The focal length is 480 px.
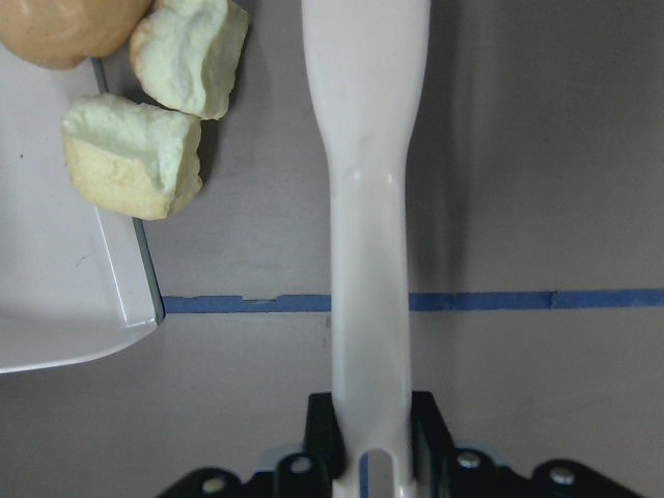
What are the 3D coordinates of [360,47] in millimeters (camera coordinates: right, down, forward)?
(8, -59, 141)

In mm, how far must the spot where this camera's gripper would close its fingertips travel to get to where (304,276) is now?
108

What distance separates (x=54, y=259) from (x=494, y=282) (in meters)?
0.235

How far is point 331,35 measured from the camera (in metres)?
0.141

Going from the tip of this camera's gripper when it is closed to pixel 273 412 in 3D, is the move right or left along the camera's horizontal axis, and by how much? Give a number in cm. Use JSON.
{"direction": "left", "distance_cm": 4.6}

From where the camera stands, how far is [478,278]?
248 millimetres

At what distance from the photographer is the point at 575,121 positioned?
8.99 inches

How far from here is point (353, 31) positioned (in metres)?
0.140

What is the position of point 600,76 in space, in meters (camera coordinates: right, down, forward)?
(0.124, -0.080, 0.223)

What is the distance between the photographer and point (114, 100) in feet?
0.712

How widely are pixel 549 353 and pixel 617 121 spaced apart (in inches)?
4.72

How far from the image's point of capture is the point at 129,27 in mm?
209

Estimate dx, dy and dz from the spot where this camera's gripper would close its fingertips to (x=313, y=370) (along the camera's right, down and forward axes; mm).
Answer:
(-23, 10, 106)

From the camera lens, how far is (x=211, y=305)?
0.263m

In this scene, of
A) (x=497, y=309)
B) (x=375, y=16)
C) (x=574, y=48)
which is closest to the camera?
(x=375, y=16)

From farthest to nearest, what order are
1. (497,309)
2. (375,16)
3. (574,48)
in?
(497,309), (574,48), (375,16)

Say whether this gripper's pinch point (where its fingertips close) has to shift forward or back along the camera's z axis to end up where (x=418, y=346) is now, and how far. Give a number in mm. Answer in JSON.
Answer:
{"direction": "forward", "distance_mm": 99}

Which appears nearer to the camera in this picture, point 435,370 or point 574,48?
point 574,48

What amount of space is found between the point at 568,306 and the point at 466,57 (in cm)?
13.5

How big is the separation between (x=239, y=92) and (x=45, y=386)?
203mm

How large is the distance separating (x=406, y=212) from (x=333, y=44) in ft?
0.382

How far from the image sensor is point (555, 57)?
0.732 feet

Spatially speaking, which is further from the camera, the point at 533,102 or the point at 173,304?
the point at 173,304

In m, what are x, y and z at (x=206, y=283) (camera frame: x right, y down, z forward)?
(-0.068, 0.019, 0.260)

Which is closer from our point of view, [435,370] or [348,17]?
[348,17]

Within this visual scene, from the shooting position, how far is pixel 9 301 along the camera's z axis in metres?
0.269

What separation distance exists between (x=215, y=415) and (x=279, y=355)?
54mm
